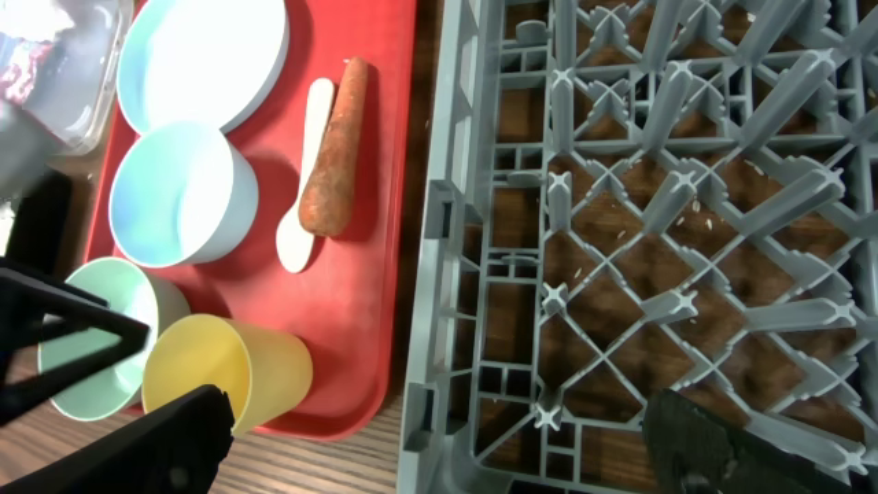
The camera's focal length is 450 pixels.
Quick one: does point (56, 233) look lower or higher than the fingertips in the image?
In the image, point (56, 233) appears higher than the fingertips.

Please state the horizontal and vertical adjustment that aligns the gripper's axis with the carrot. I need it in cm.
The offset is 7.1 centimetres left and 0.1 centimetres up.

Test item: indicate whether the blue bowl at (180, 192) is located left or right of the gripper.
The answer is left.

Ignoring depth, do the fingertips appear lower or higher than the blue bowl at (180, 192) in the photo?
In the photo, the fingertips appear lower than the blue bowl at (180, 192).

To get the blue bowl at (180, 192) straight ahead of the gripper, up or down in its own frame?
In the gripper frame, the vertical direction toward the blue bowl at (180, 192) is down.

